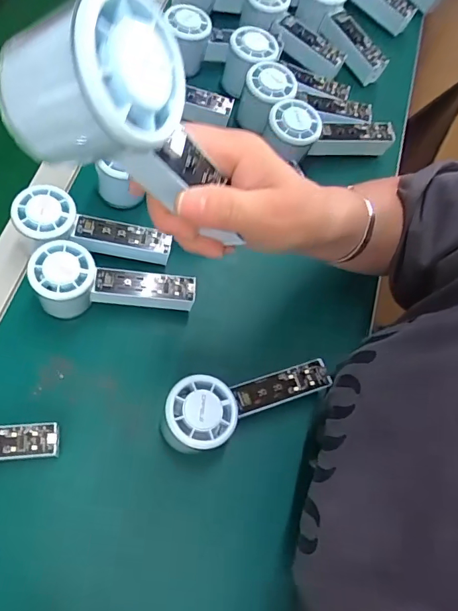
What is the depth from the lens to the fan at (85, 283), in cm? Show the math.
Edges: (28, 262), (190, 310)
Actual size parallel to the image plane ≈ 15.8 cm
Size in pixels = √((190 - 28)² + (310 - 262)²) = 169 px
Focal length ≈ 450 px
Depth = focal length · actual size / size in pixels = 450 · 15.8 / 169 = 42.1 cm
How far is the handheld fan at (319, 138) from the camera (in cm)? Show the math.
Edges: (268, 116), (391, 147)
Actual size parallel to the image plane ≈ 14.4 cm
Size in pixels = √((391 - 268)² + (147 - 116)²) = 127 px
Depth = focal length · actual size / size in pixels = 450 · 14.4 / 127 = 51.0 cm
